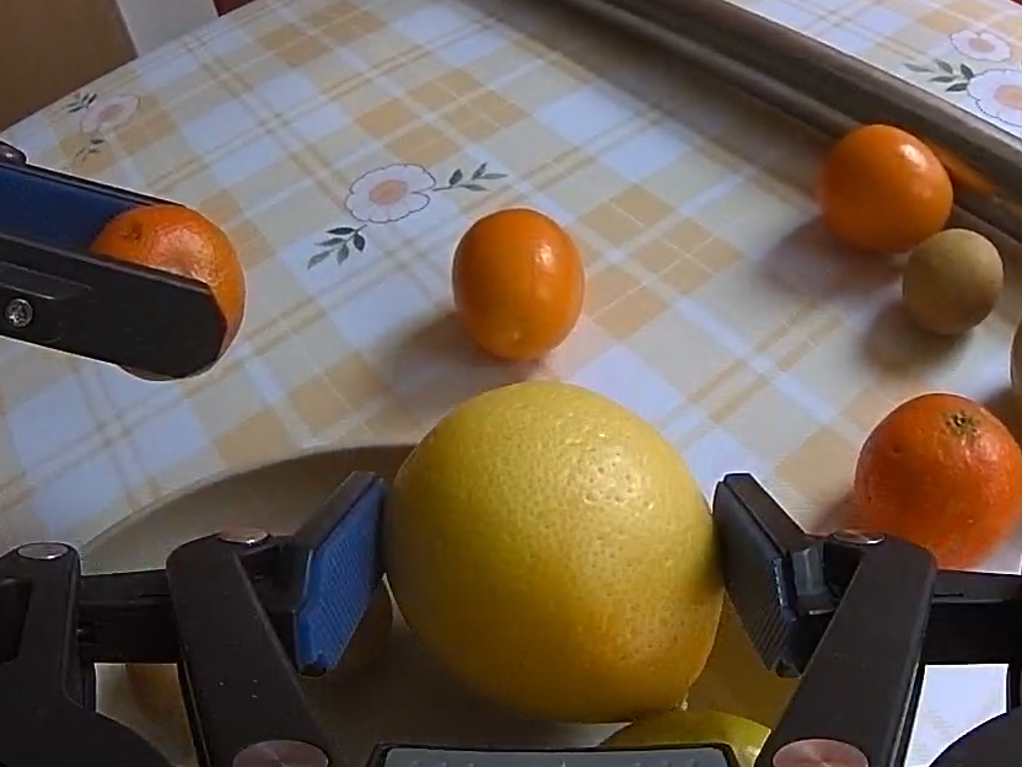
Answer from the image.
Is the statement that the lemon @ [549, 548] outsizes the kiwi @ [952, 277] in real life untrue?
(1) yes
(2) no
2
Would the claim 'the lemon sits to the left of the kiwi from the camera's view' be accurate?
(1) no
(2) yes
2
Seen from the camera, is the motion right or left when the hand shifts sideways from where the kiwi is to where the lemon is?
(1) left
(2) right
1
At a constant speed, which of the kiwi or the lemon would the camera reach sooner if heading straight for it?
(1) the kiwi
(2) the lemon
2
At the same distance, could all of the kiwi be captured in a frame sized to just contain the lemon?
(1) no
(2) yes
2
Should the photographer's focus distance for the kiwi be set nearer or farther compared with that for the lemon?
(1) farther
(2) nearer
1
